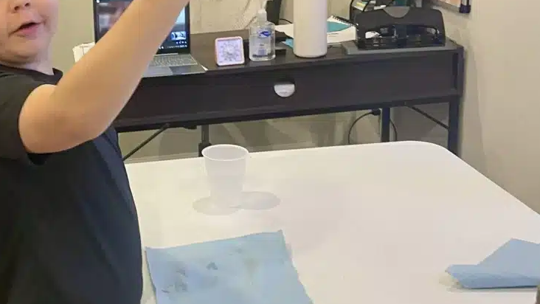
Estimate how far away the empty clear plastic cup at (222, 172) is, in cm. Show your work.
Edge pixels: (224, 144), (224, 206)
Physical span ≈ 11.3 cm
Apparent span = 206 - 144 = 62 px
Focal length ≈ 890 px
Depth = focal length × physical span / apparent span = 890 × 11.3 / 62 = 162.2 cm
